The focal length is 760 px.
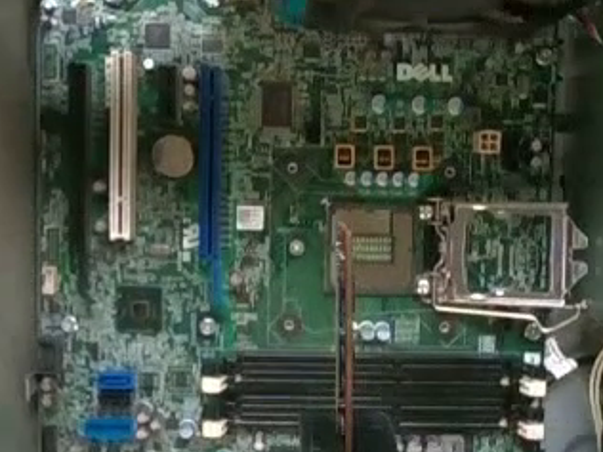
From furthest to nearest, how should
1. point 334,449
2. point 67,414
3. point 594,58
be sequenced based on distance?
1. point 67,414
2. point 594,58
3. point 334,449

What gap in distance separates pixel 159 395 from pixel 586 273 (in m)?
0.209

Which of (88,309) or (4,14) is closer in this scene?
(4,14)

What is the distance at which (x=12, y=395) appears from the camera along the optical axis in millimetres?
332

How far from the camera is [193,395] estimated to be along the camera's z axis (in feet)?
1.202

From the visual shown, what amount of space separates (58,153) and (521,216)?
22.4 centimetres

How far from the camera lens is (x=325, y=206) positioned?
0.362m

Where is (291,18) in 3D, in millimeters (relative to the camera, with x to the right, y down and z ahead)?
(-5, -97, 353)

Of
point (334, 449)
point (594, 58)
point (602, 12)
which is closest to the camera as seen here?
point (334, 449)

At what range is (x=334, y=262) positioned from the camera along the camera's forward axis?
1.184ft

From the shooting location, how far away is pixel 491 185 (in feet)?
1.190

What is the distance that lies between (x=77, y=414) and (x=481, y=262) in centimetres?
21.0

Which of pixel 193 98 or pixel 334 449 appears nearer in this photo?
pixel 334 449

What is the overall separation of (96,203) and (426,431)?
0.192 metres

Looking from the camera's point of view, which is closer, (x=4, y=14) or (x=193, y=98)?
(x=4, y=14)

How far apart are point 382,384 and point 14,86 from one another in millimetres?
218

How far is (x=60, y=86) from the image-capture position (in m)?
0.354

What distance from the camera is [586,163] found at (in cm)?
34.7

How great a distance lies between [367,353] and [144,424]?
0.114 meters

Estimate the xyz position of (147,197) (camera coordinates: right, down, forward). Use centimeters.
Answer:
(-7.3, -1.4, 36.0)

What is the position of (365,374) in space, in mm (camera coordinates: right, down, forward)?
(31, 72, 363)

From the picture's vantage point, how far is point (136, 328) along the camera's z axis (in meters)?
0.363

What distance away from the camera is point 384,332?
0.362 m
